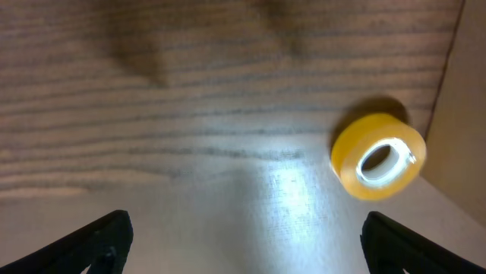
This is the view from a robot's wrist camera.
Query: does the gripper's pointing line pass within 40 mm of the yellow tape roll located at [378, 130]
A: Yes
B: No
Result: B
Query: By how much should the gripper move forward to bring its tips level with the yellow tape roll located at [378, 130]?
A: 34 mm
B: 65 mm
C: 123 mm
D: 18 mm
Result: B
